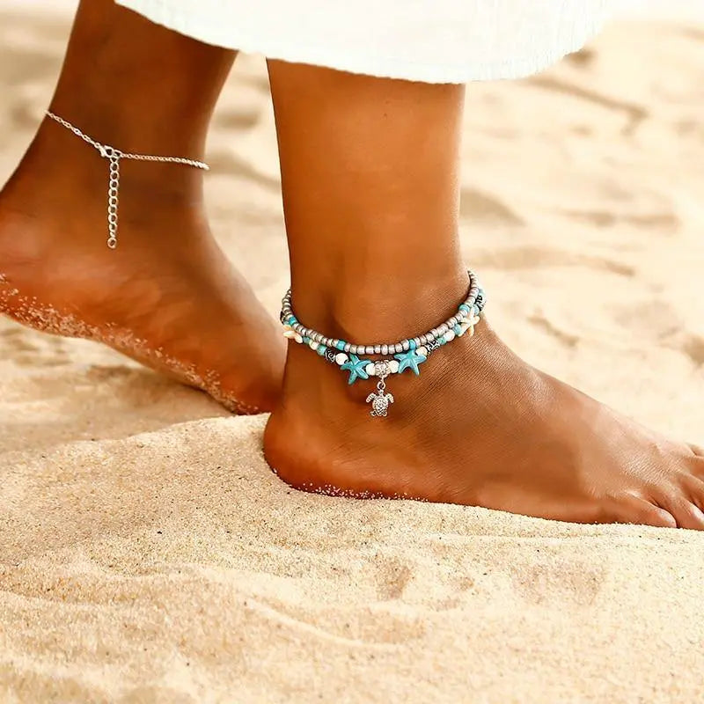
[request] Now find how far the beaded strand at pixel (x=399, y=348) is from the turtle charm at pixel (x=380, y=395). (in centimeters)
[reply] approximately 1.9 centimeters
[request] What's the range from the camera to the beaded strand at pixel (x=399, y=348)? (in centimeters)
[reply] approximately 57.8 centimeters
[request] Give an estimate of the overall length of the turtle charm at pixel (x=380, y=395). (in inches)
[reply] approximately 0.8 inches
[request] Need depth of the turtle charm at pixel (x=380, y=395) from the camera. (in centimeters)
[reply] approximately 58.5 centimeters
